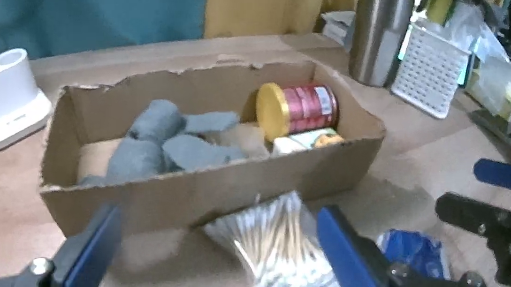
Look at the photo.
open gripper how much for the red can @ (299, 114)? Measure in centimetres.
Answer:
Looks like 4.3 centimetres.
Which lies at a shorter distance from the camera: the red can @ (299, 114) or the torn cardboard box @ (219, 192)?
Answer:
The nearer one is the torn cardboard box.
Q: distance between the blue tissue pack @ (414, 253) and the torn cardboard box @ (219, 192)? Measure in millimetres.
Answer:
roughly 162 millimetres
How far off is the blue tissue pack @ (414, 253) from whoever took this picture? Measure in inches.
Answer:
The blue tissue pack @ (414, 253) sits about 6.7 inches away.
